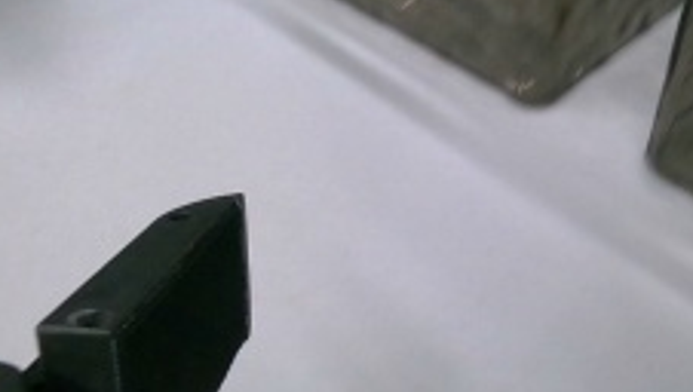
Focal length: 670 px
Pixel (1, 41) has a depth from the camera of 0.301 m.
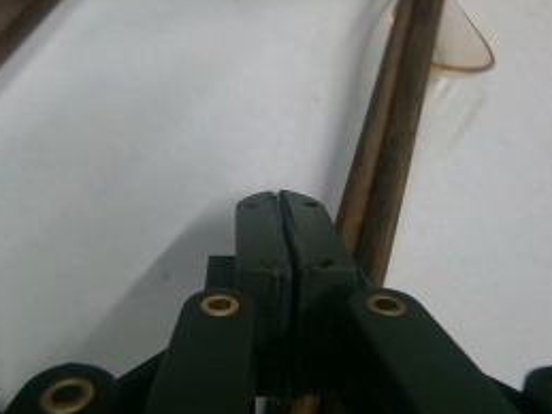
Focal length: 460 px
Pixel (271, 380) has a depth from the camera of 0.077 m.
